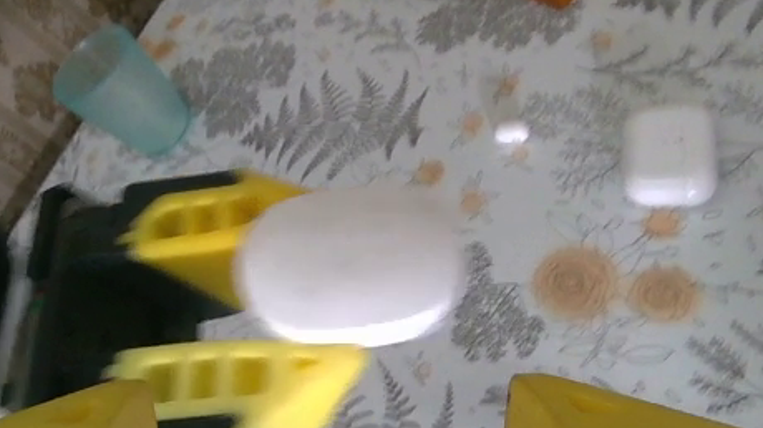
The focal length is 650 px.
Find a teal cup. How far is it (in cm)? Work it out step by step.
Position in the image: (110, 82)
Edges: (75, 48), (173, 145)
Size in the image = √((173 − 75)² + (145 − 48)²) = 138 px
Real size ≈ 11.2 cm
Depth = focal length × real size / size in the image = 650 × 11.2 / 138 = 52.8 cm
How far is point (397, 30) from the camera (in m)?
0.505
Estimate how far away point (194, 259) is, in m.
0.195
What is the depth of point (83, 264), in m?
0.196
